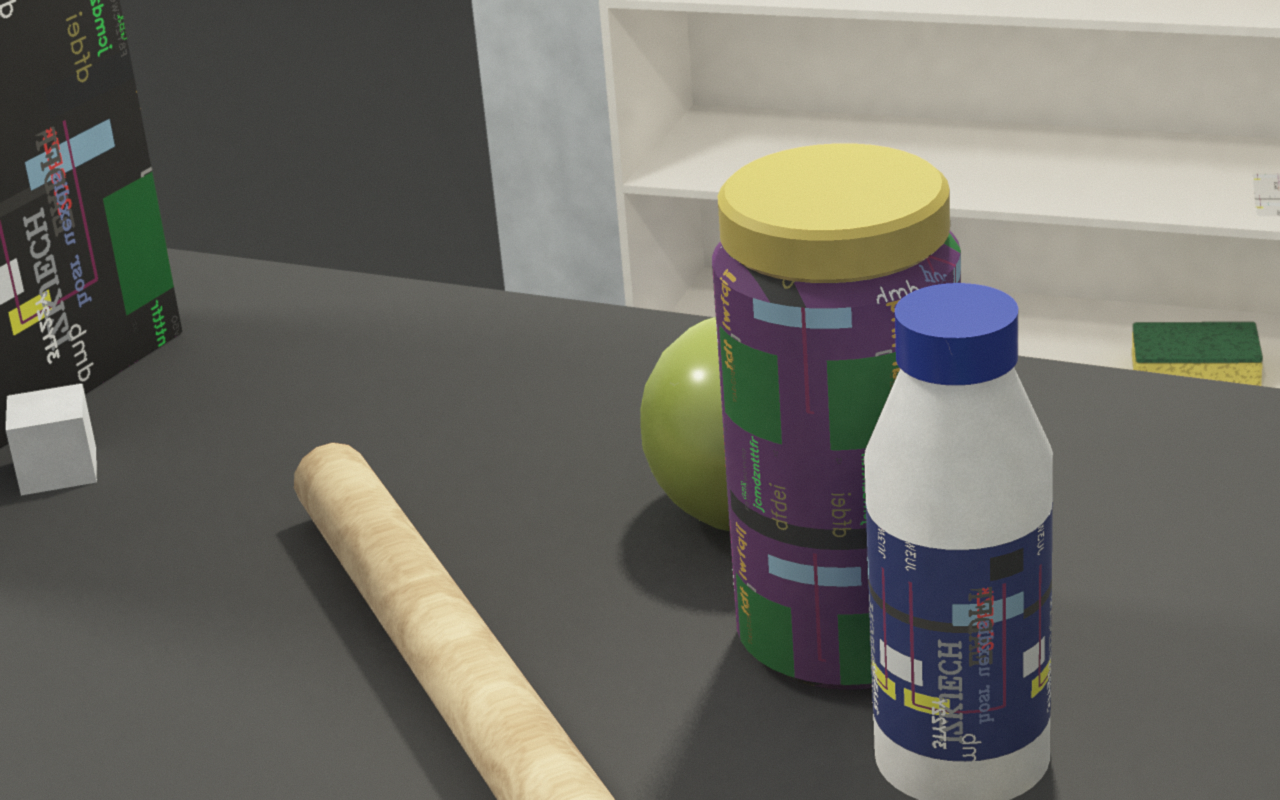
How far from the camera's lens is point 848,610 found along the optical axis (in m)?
0.64

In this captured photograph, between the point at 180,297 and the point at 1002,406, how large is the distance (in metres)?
0.46

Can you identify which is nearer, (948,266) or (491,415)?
(948,266)

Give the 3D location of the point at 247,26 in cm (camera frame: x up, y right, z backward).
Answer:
(57.5, -60.4, -358.4)

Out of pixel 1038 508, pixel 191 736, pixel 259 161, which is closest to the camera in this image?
pixel 1038 508

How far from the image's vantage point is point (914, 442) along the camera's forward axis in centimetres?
57.1

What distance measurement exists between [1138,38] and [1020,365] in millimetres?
1268

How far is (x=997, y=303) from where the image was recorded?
0.57 meters

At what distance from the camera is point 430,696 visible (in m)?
0.66

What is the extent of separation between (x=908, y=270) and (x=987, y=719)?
0.12m

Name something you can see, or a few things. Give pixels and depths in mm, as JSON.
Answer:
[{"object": "bottle", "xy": [960, 555], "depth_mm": 576}, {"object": "block", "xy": [51, 439], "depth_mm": 792}]

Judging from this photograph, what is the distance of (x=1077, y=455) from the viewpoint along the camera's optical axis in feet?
2.52

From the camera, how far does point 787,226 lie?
597mm

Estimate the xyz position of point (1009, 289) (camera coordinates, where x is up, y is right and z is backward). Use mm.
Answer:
(103, 346, -2178)

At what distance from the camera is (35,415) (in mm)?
794

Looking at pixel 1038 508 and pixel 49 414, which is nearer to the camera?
pixel 1038 508

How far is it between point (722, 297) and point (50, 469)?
289mm

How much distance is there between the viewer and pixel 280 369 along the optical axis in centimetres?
86.8
